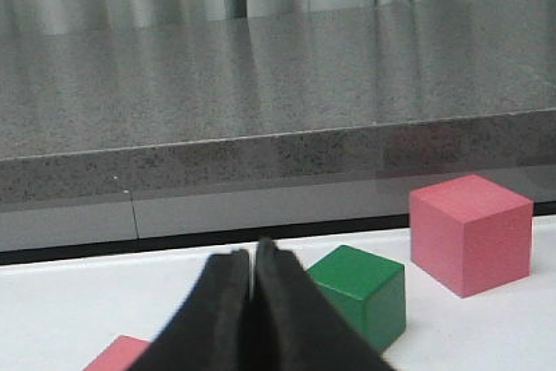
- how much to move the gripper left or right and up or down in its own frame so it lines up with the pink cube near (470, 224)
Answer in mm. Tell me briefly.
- The gripper should go 152 mm right and 134 mm down.
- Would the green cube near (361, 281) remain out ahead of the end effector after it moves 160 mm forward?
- yes
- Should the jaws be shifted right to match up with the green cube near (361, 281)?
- yes
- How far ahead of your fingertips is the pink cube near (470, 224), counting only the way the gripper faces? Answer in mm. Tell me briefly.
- 298 mm from the fingertips.
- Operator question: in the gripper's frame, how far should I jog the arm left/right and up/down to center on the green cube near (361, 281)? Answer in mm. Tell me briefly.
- The gripper should go 71 mm right and 147 mm down.
